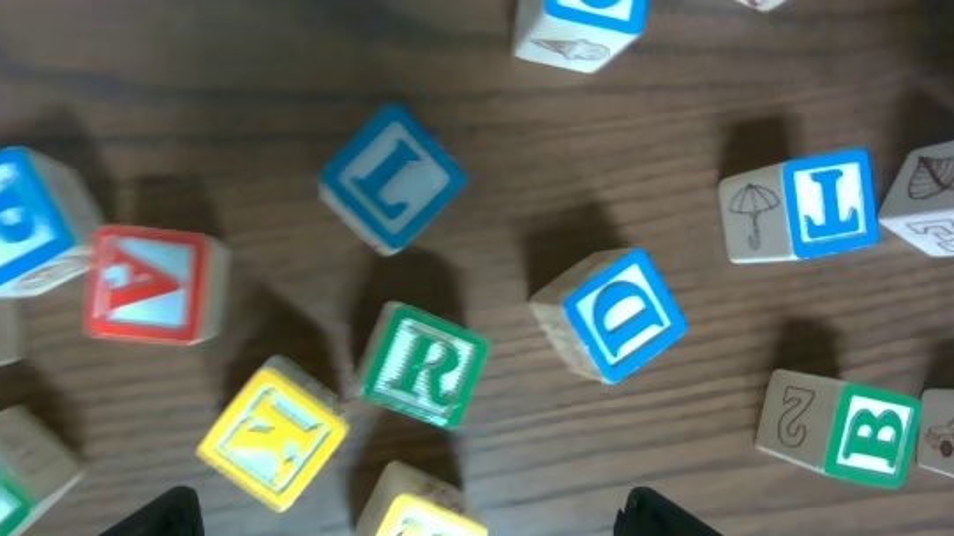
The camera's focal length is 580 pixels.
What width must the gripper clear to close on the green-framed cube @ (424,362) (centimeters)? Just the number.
3.1
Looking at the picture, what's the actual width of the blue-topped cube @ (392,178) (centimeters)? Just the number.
3.3
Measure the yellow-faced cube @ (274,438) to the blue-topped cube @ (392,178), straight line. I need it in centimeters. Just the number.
7.8
